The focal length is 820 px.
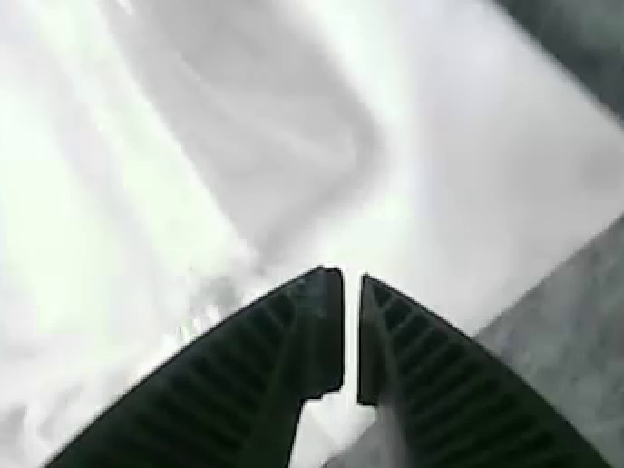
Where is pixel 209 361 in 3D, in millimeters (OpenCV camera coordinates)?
(-13, 16, 110)

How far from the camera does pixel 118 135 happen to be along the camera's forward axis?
18.7 centimetres

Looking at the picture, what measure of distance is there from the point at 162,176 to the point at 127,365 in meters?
0.054

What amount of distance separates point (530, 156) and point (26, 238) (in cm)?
11.9

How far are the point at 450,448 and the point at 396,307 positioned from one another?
33 mm

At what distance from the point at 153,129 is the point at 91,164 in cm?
1.7

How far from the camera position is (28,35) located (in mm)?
179

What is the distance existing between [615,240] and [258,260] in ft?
0.281

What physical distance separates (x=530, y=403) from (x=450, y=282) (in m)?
0.098

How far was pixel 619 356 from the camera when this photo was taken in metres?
0.205

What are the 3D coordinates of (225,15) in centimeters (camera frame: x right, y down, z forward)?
(-1.8, -4.7, 17.4)

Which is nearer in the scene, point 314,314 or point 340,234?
point 314,314

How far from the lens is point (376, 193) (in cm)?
19.0

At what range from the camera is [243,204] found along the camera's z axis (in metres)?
0.191

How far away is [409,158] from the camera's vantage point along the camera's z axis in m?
0.185

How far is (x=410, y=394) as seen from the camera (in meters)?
0.106

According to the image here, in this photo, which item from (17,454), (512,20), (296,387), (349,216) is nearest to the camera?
(296,387)

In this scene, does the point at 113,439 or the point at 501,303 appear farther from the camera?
the point at 501,303

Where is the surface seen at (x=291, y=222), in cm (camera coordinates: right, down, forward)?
(-0.5, -0.3, 19.3)

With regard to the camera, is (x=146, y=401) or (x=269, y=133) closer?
(x=146, y=401)

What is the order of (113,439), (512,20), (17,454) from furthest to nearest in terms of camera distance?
1. (17,454)
2. (512,20)
3. (113,439)

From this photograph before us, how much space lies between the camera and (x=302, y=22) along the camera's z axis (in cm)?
17.3

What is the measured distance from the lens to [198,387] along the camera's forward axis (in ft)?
0.346
